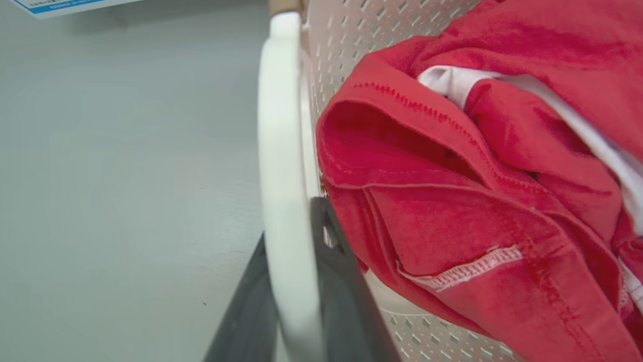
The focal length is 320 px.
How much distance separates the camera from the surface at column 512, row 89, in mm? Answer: 135
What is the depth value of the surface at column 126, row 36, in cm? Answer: 23.2
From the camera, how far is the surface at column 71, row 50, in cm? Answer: 23.0
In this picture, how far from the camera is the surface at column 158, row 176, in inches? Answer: 9.0
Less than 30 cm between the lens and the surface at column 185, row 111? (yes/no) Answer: Yes.
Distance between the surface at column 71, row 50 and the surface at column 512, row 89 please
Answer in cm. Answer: 29.2
